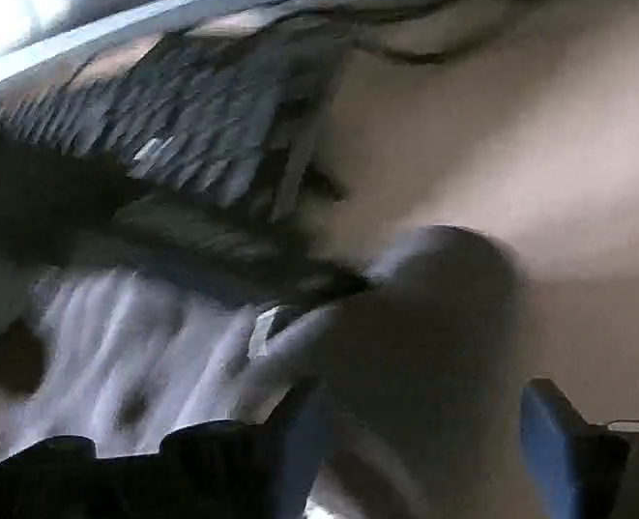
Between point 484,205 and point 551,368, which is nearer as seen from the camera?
point 551,368

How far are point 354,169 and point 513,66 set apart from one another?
9.1 cm

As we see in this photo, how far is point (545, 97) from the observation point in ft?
0.97

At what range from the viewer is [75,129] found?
0.42 metres

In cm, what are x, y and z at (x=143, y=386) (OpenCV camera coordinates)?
(-6.7, 4.8, 26.5)

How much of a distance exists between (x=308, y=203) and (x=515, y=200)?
0.332 ft

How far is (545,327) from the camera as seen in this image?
218 mm

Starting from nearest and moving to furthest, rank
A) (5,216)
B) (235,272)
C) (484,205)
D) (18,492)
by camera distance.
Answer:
(18,492), (5,216), (235,272), (484,205)

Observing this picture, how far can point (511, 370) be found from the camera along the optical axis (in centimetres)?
21.4

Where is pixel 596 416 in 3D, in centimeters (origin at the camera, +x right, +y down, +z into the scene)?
(7.6, 4.5, 18.8)

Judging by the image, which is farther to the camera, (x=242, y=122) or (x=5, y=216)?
(x=242, y=122)

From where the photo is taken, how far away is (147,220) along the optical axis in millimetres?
175

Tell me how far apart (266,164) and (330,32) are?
13.4 centimetres

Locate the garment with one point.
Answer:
(413, 341)

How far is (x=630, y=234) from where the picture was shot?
0.22 meters

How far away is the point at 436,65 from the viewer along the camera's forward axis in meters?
0.36

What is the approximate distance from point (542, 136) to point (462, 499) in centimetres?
15.5

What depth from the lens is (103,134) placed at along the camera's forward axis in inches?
15.69
